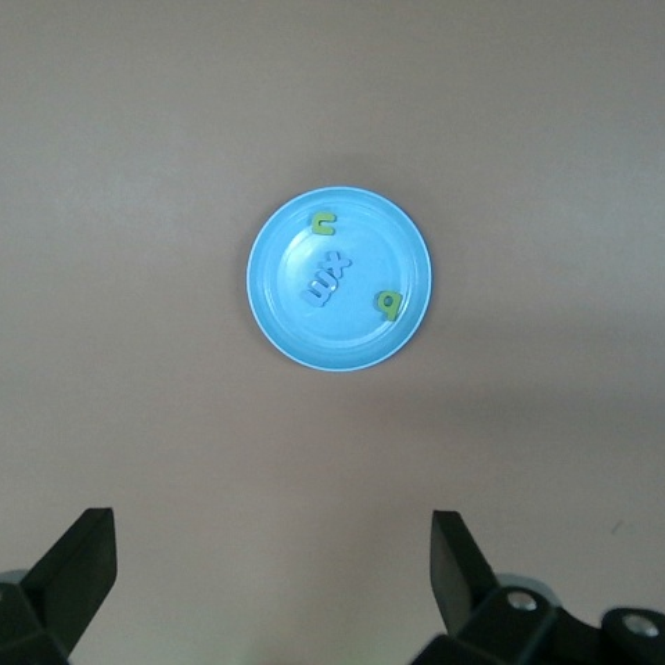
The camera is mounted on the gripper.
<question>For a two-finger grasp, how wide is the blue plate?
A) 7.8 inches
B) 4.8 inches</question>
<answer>A) 7.8 inches</answer>
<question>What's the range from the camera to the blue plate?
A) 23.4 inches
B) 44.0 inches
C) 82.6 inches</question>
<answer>A) 23.4 inches</answer>
